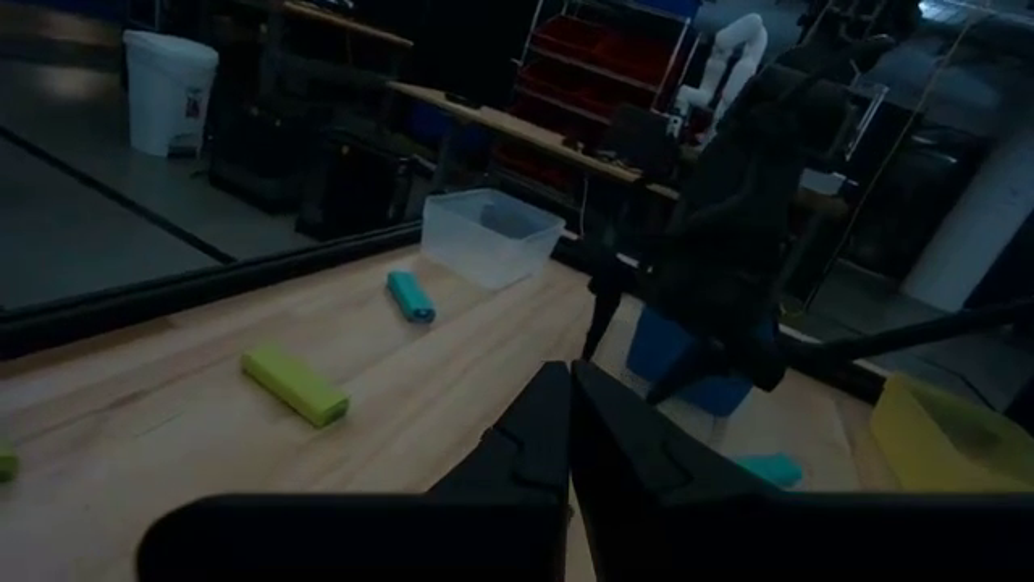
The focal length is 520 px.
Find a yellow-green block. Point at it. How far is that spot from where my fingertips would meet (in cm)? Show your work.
Where the fingertips would meet: at (568, 387), depth ≈ 11.0 cm
Yellow-green block: at (275, 369), depth ≈ 33.4 cm
Forward = object depth − fingertip depth = 33.4 − 11.0 = 22.4 cm
Right of the fingertips ≈ -16.7 cm
Down from the fingertips ≈ 2.8 cm
Distance = √(forward² + right² + down²) = √(22.4² + (-16.7)² + 2.8²) = 28.1 cm
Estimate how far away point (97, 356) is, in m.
0.315
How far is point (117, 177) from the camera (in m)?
2.528
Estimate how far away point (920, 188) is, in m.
4.364
